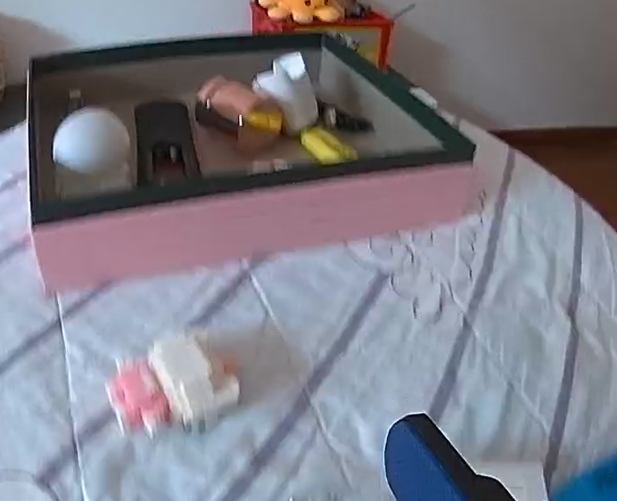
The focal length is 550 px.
[request] Which of the two, the spot at 445,198 or the spot at 355,293, is further from the camera?
[reply] The spot at 445,198
[request] distance from camera to the spot at 507,110? A rough figure will do.
[reply] Roughly 2.04 metres
[request] how far is the spot at 445,198 from the spot at 561,385 in real life
A rough figure will do.
[reply] Roughly 0.15 metres
[request] The spot at 193,298: more than 0.2 metres from the lens or not? Yes or no?
[reply] Yes
